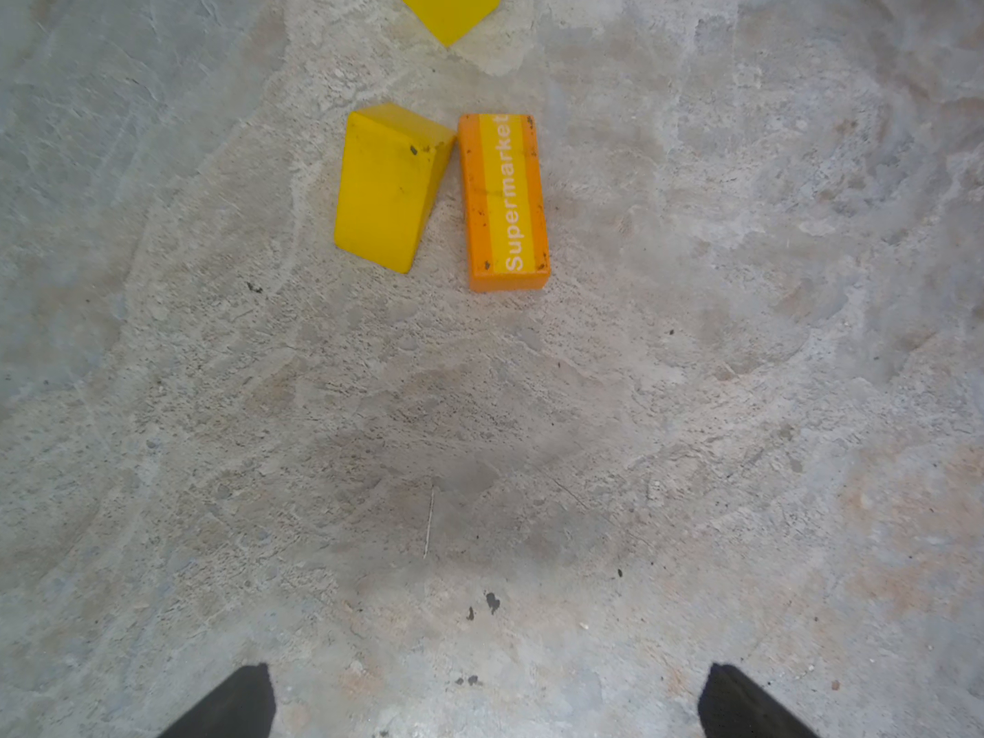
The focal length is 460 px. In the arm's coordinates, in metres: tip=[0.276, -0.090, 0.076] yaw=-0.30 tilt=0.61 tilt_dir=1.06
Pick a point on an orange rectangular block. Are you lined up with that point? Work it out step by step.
Orange rectangular block: at (505, 199)
Spot straight below the gripper: (454, 605)
Gap right in the picture ≈ 0.016 m
Gap up in the picture ≈ 0.135 m
Picture right, in the arm's axes = (cos(yaw), sin(yaw)) = (cos(-0.30), sin(-0.30)) = (0.955, -0.296)
Picture up, in the arm's axes = (-sin(yaw), cos(yaw)) = (0.296, 0.955)
Move = gap right × picture right + gap up × picture up = 0.016 × (0.955, -0.296) + 0.135 × (0.296, 0.955) = (0.055, 0.124) m
New position = tip + move = (0.276, -0.090) + (0.055, 0.124) = (0.331, 0.034) m
Distance to move = √(0.055² + 0.124²) = 0.136 m
Lined up (within 0.02 m)? 0.136 ≥ 0.02, so no
